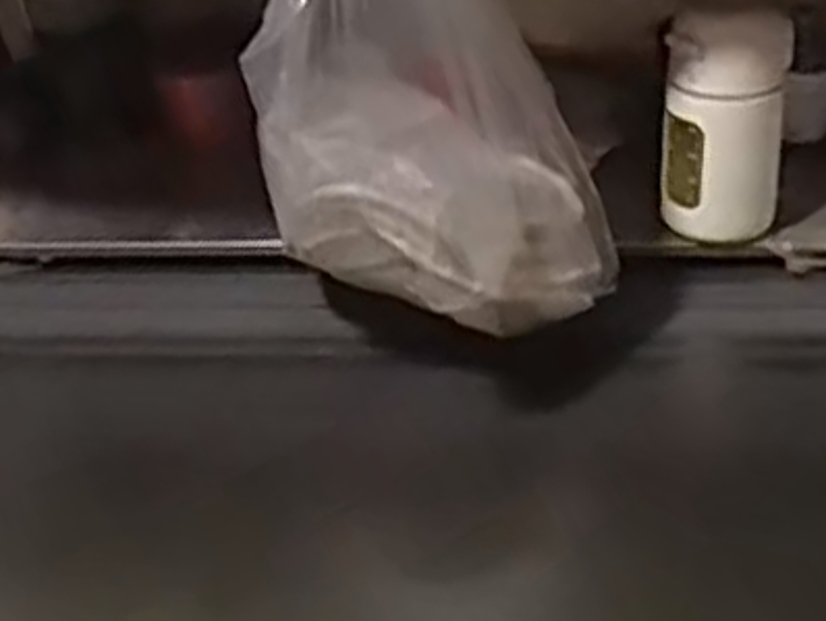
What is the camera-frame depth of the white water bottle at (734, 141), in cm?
86.9
